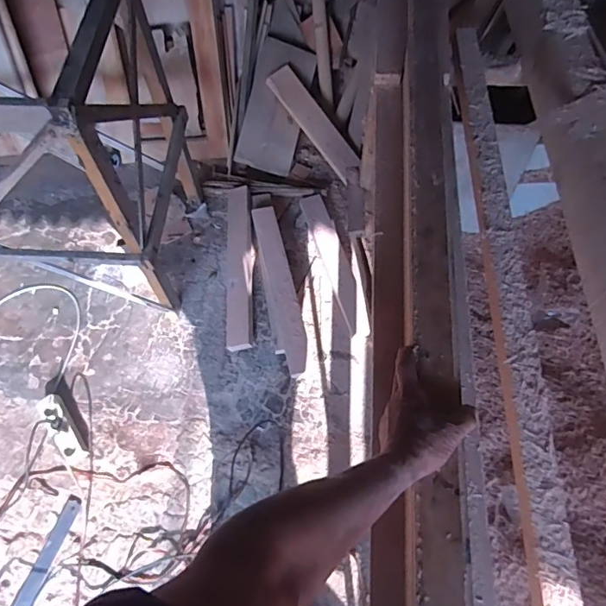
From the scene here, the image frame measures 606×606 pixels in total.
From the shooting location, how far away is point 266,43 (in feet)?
5.629

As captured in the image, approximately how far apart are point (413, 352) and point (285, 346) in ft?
2.679

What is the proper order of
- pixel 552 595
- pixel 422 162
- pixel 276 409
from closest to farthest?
1. pixel 552 595
2. pixel 422 162
3. pixel 276 409

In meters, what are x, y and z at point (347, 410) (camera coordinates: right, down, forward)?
(0.116, 0.296, 1.338)

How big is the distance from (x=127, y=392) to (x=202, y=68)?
42.79 inches

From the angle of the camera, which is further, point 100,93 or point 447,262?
point 100,93

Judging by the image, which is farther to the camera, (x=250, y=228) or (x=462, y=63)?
(x=250, y=228)

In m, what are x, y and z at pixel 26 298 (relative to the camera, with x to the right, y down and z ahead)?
(-0.896, -0.012, 1.532)

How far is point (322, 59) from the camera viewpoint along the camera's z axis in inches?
68.46

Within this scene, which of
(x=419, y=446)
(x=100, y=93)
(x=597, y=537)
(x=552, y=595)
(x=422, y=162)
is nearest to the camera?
(x=419, y=446)

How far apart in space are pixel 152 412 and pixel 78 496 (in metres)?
0.285

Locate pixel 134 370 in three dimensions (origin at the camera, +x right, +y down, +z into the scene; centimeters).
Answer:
(-50.1, 20.2, 141.0)

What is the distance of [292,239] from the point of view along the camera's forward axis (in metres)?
1.647

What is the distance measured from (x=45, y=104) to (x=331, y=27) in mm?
1244

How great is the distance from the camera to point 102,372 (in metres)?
1.413

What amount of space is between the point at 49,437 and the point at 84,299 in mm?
454

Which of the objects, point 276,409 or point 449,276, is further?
point 276,409

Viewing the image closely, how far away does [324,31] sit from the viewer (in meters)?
1.705

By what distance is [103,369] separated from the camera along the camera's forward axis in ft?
4.662

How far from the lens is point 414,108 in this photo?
0.832 m

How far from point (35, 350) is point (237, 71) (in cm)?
115.3

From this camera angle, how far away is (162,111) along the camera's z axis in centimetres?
125.6

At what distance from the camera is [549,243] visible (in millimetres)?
1484
